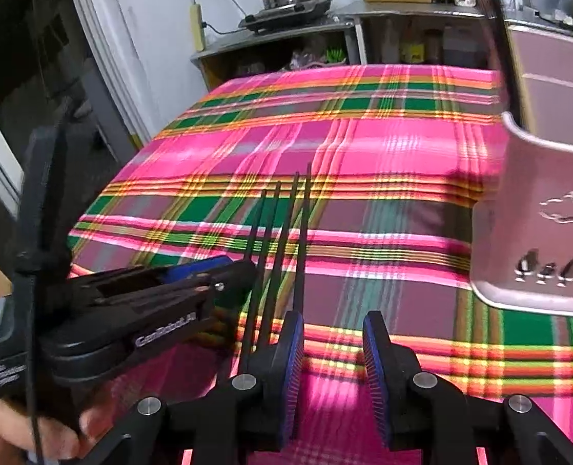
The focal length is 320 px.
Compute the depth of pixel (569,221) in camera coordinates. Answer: Somewhere near 9.9 cm.
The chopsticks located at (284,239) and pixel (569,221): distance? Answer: Just about 19.2 cm.
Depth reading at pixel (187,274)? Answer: The camera is 19.2 cm from pixel (187,274).
